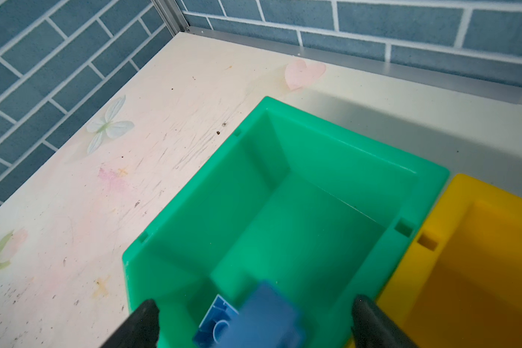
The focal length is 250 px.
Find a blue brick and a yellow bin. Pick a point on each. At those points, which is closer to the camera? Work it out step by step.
Blue brick: pixel (414, 23), depth ≈ 24.4 cm
Yellow bin: pixel (492, 293), depth ≈ 14.4 cm
Depths: 14.4 < 24.4
Closer: yellow bin
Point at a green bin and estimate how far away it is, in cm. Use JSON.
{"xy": [303, 208], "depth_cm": 21.2}
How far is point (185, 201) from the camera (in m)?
0.17
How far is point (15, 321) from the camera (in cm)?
27.0
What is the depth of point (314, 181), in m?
0.21
